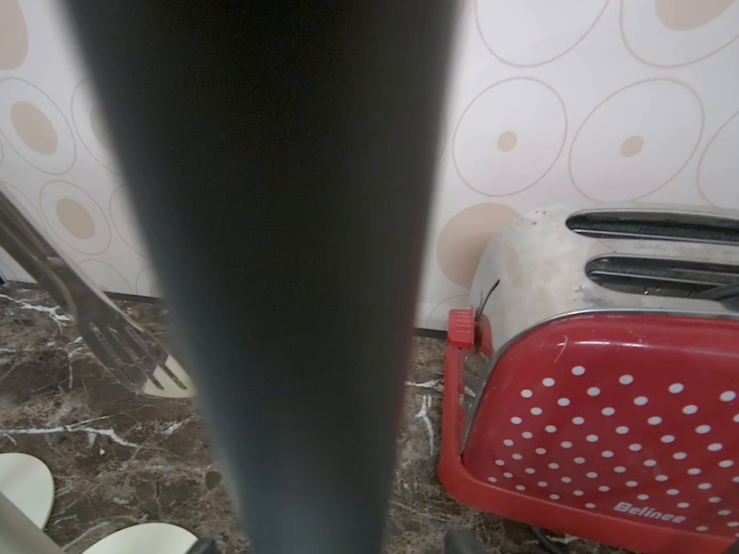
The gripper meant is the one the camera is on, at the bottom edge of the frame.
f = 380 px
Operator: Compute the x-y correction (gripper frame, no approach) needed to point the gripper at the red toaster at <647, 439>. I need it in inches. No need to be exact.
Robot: The in-plane displacement from the gripper axis to the red toaster at <647, 439> amounts to 7 inches right and 3 inches down.
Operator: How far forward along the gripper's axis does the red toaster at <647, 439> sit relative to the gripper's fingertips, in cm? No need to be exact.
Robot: Along where the gripper points, the separation between its tips and the red toaster at <647, 439> is 12 centimeters.
